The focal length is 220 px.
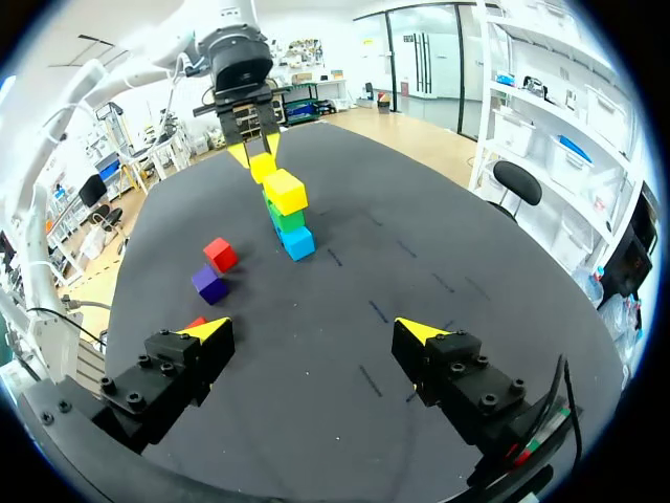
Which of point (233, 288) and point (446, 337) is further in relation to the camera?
point (233, 288)

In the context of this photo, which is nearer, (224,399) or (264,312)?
(224,399)

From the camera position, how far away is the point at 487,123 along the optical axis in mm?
910

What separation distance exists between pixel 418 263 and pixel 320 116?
4.259 meters

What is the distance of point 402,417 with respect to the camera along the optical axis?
0.133 m

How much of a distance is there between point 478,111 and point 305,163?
3.365m

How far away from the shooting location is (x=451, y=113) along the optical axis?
103.17 inches

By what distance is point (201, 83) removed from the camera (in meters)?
2.582

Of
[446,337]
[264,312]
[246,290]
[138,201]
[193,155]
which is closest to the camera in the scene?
[446,337]

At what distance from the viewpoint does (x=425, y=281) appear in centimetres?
22.8

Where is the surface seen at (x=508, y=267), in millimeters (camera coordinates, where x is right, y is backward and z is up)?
(251, -216, -32)

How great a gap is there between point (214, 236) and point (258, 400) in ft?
0.863

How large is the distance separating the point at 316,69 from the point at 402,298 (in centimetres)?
480.2

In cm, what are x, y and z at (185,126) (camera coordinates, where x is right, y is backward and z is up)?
(-234.4, -292.3, 205.2)

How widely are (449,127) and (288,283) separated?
3.827 m

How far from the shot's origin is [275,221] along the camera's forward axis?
28.5cm

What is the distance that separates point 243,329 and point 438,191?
0.372 m

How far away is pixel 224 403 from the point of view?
0.505 ft

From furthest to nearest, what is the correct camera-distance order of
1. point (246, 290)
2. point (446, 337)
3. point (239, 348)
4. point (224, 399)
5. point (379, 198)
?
1. point (379, 198)
2. point (246, 290)
3. point (239, 348)
4. point (224, 399)
5. point (446, 337)

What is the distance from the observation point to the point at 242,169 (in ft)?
1.678

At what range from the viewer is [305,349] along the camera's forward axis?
0.633 feet

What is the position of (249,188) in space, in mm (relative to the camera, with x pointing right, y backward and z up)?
(-147, -433, 116)

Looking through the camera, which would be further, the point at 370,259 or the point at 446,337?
the point at 370,259
